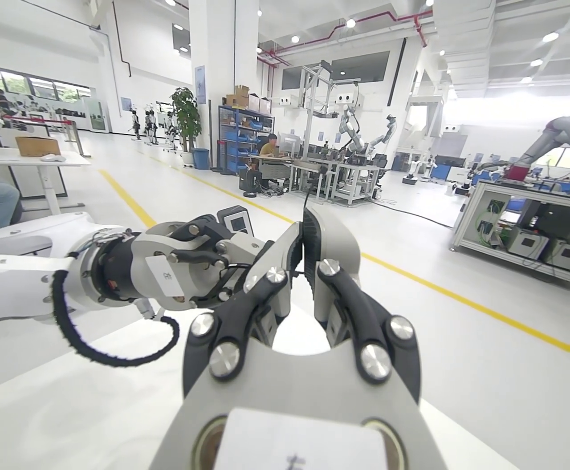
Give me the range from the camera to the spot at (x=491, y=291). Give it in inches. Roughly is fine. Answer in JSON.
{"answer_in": 75}
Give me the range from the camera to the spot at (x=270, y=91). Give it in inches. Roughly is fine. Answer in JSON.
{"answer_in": 269}
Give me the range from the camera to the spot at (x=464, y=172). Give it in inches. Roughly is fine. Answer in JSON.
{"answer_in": 229}
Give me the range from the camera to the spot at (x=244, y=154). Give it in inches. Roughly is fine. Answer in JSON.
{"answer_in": 190}
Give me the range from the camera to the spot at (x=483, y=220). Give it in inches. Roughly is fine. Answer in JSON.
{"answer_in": 97}
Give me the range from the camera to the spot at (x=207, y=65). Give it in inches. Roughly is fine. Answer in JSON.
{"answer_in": 168}
